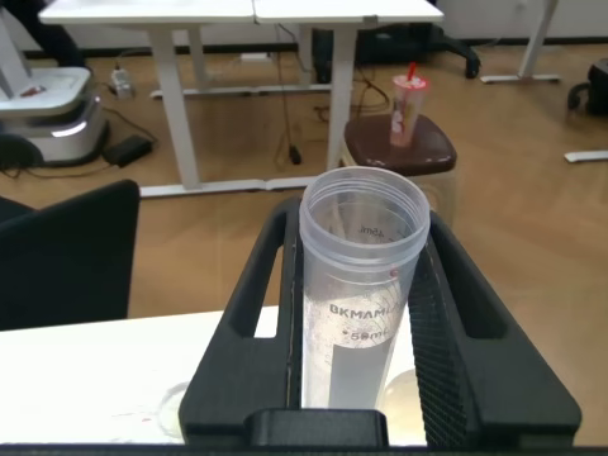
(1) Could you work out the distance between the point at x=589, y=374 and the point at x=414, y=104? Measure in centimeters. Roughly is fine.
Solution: 91 cm.
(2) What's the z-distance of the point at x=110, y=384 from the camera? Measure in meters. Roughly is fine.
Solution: 0.37 m.
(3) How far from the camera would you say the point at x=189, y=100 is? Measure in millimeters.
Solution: 2344 mm.
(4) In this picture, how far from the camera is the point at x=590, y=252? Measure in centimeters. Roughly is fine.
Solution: 149 cm.
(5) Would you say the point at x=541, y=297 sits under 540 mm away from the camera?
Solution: No.
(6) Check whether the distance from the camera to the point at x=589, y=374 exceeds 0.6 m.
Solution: Yes.
